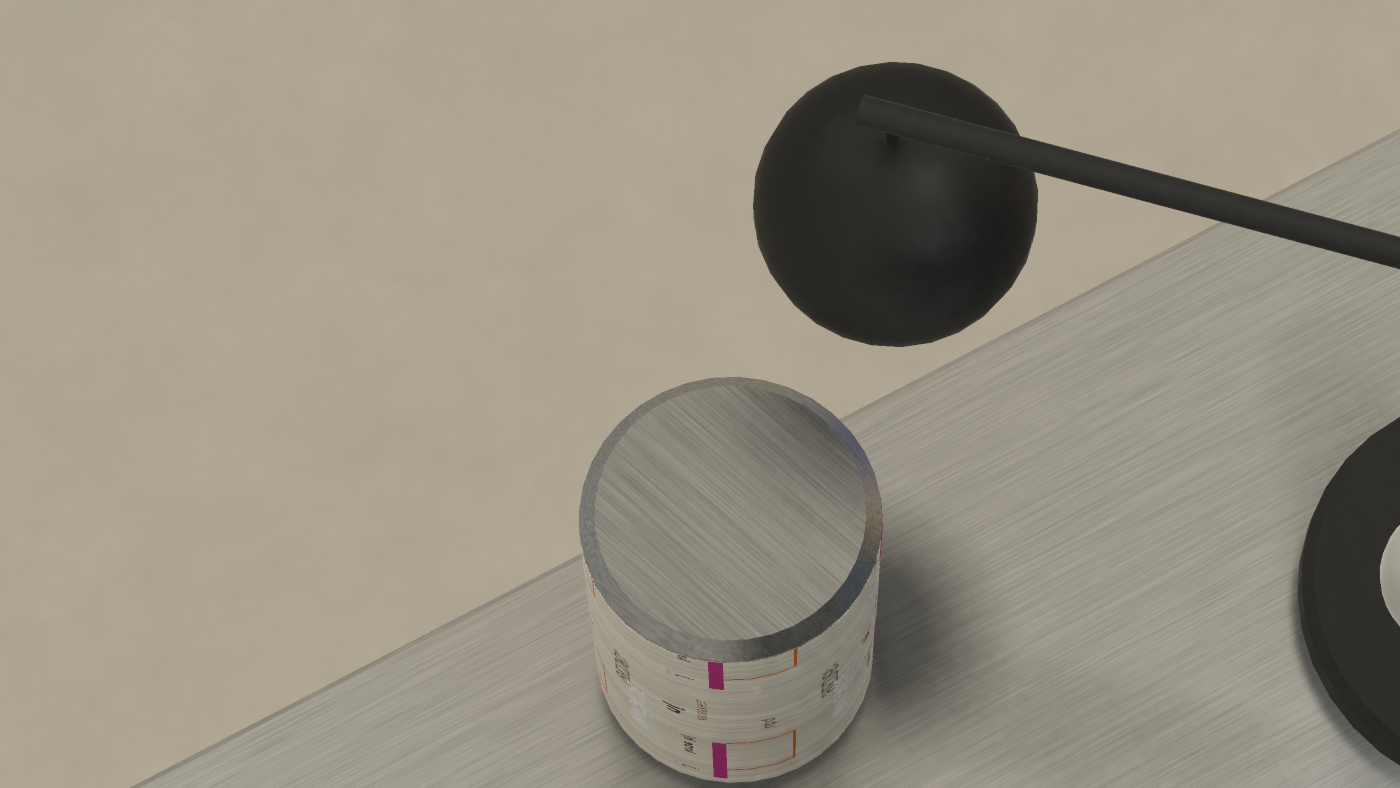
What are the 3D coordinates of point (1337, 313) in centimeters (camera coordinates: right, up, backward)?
(17.7, 2.2, -107.6)

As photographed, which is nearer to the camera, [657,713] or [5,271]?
[657,713]

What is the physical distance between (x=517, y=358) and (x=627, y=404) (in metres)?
0.06

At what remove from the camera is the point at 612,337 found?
1.86 m

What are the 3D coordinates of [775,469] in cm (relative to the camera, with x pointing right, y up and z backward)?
(1.8, -1.8, -94.3)

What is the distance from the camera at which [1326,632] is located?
102.6 cm

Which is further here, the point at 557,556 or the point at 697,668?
the point at 557,556

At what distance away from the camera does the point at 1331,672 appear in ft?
3.36

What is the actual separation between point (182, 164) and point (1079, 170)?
1.09m

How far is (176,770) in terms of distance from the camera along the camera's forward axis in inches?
40.63

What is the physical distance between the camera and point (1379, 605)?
1029 millimetres

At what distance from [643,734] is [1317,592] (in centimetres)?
18.3

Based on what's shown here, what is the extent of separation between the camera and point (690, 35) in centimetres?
192.4

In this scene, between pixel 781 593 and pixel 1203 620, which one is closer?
pixel 781 593

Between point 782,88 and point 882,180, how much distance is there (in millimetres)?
1033

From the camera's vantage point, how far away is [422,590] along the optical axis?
71.49 inches

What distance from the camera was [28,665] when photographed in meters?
1.80
